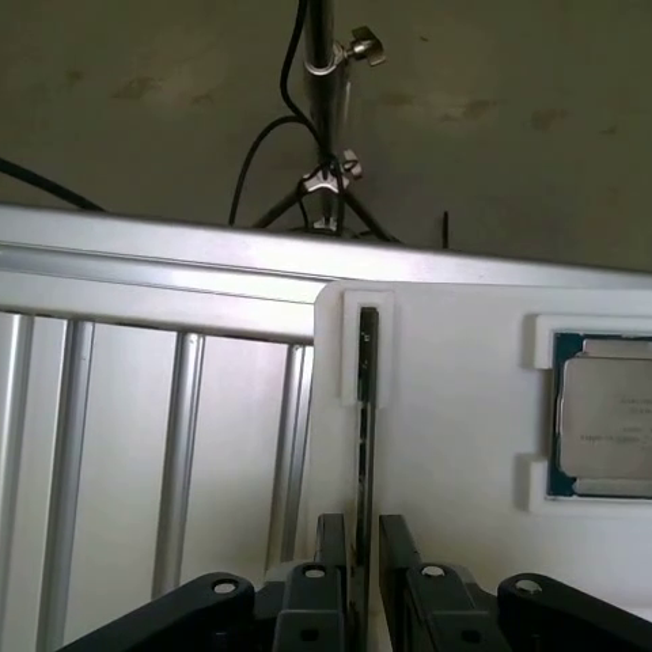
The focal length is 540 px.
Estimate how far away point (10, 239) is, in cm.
18.9
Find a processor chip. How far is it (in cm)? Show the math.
Pixel: (625, 390)
Edge pixels: (620, 498), (627, 337)
Span in the image = sqrt((627 - 620)^2 + (498 - 337)^2) = 161 px
Physical span ≈ 5.1 cm
Depth = focal length * physical span / span in the image = 540 * 5.1 / 161 = 17.1 cm
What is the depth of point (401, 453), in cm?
18.0
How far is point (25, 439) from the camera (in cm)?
18.9
